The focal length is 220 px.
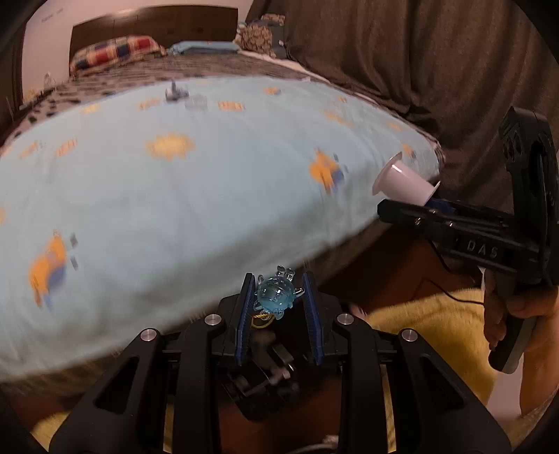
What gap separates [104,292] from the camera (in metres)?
0.108

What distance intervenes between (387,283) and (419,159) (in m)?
0.536

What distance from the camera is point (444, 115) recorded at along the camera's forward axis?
0.725 metres

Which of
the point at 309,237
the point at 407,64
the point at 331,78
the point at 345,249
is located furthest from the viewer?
the point at 331,78

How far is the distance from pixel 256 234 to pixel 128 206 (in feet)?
0.369

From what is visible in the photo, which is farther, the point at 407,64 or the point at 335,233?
the point at 407,64

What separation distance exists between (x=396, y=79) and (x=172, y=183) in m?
1.229

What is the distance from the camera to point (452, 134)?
732mm

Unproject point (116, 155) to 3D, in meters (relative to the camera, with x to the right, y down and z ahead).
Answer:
(-0.187, -0.080, 0.185)

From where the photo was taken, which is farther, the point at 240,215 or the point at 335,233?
the point at 335,233

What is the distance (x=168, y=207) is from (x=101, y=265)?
0.237 ft

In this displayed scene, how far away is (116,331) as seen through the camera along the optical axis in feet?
0.358

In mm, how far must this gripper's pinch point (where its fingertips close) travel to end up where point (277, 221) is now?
68

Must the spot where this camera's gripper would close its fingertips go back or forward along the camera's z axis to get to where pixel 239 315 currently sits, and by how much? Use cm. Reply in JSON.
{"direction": "back", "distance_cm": 5.3}

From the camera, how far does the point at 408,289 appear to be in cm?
76.6

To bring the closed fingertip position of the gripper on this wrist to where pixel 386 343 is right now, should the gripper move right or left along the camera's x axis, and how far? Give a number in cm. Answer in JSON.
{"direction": "right", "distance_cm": 4.0}

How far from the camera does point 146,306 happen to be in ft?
0.412

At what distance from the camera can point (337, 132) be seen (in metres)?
0.303

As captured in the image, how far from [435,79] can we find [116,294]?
1316mm

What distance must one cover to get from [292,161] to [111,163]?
0.673ft

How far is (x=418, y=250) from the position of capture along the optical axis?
93.5cm

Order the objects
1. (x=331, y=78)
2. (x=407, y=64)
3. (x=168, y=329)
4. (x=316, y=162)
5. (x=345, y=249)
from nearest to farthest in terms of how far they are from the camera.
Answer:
(x=168, y=329) < (x=316, y=162) < (x=345, y=249) < (x=407, y=64) < (x=331, y=78)

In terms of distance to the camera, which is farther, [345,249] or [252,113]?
[252,113]

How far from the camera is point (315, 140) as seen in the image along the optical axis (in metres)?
0.271

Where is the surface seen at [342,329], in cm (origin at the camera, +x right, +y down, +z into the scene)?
(2.3, 3.8, 7.0)

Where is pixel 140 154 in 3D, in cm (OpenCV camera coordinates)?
(-15.3, -7.8, 19.2)

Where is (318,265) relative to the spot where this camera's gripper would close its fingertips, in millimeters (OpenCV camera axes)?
(46, 12, 115)
